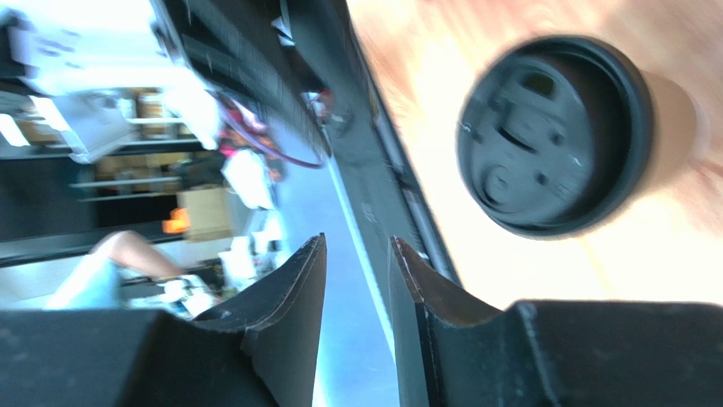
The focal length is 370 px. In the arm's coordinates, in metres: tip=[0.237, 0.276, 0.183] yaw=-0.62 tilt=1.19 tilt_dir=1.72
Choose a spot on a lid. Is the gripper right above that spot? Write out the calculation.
Lid: at (551, 136)
Going straight down, the gripper lands at: (589, 206)
Gap right in the picture ≈ 0.038 m, after correcting for the viewing angle (in raw pixels, the point is left of the landing spot)
Gap up in the picture ≈ 0.043 m
Picture right, in the arm's axes = (cos(yaw), sin(yaw)) = (cos(-0.62), sin(-0.62)) = (0.814, -0.581)
Picture up, in the arm's axes = (-sin(yaw), cos(yaw)) = (0.581, 0.814)
Move = gap right × picture right + gap up × picture up = 0.038 × (0.814, -0.581) + 0.043 × (0.581, 0.814) = (0.056, 0.013) m
Goal = tip + move = (0.237, 0.276) + (0.056, 0.013) = (0.293, 0.289) m
Distance to move = √(0.056² + 0.013²) = 0.057 m
Lined up (within 0.02 m)? 0.057 ≥ 0.02, so no
